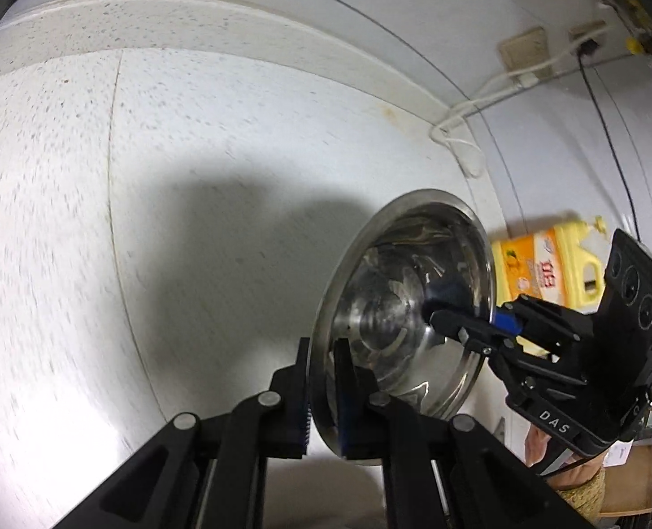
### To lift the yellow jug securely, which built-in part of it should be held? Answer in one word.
Handle

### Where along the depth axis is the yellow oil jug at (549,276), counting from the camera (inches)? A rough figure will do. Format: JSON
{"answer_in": 14}

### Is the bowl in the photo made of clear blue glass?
No, the bowl is shiny silver metal.

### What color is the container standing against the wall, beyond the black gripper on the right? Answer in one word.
Yellow

